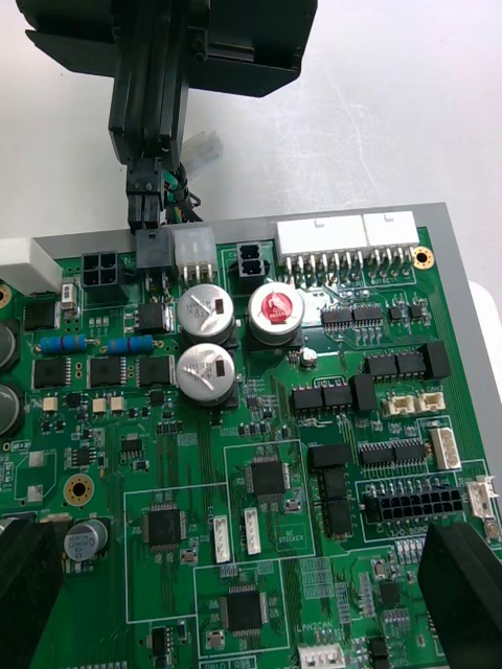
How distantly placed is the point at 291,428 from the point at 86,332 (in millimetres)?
77

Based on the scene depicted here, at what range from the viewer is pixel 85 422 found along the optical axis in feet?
0.442

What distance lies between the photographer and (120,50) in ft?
0.477

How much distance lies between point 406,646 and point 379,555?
0.024m

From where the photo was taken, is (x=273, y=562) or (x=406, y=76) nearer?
(x=273, y=562)

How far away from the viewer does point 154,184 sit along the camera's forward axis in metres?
0.140

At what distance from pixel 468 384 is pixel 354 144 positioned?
285 millimetres

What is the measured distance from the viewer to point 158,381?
0.448ft

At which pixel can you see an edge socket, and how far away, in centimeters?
(155, 249), 13.7 centimeters

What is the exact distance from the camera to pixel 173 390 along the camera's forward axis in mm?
138

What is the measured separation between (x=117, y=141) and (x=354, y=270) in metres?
0.094

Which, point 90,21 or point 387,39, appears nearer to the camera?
point 90,21

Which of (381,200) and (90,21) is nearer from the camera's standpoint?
(90,21)

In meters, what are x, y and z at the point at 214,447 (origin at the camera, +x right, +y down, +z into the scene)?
(-0.010, 0.036, 0.133)

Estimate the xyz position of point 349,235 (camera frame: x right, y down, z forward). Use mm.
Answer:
(36, -35, 143)

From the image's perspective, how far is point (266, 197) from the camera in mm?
338

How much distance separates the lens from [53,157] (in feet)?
1.137

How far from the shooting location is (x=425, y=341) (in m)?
0.143
